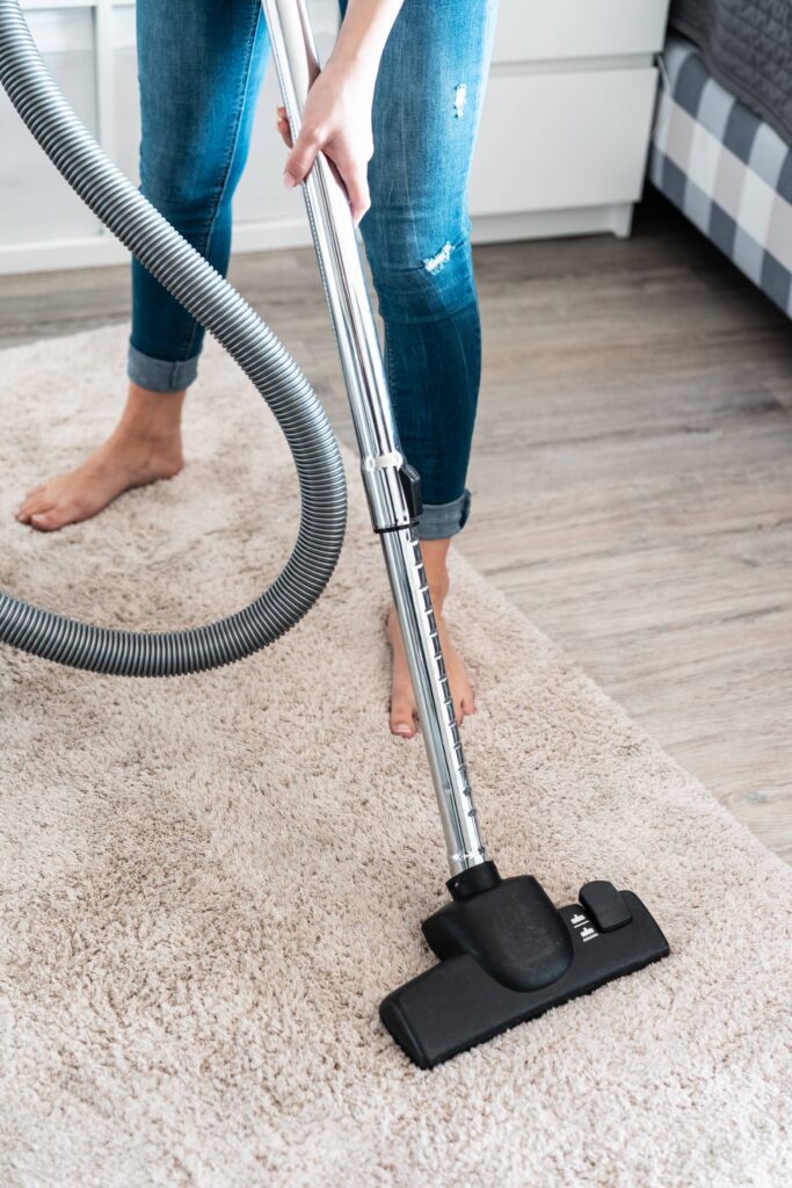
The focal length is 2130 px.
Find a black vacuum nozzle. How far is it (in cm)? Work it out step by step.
Location: (513, 960)
Edge pixels: (383, 1018), (641, 905)
Apparent size = √((641 - 383)² + (1018 - 905)²) = 282 px
Real size ≈ 30.2 cm
Depth = focal length × real size / apparent size = 2130 × 30.2 / 282 = 228.1 cm
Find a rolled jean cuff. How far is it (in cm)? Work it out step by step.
Location: (160, 372)
Edge pixels: (128, 366), (195, 377)
Apparent size = √((195 - 128)² + (377 - 366)²) = 68 px
Real size ≈ 9.5 cm
Depth = focal length × real size / apparent size = 2130 × 9.5 / 68 = 297.6 cm
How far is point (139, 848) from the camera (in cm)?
247.4
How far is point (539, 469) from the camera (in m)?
3.226
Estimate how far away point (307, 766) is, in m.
2.600
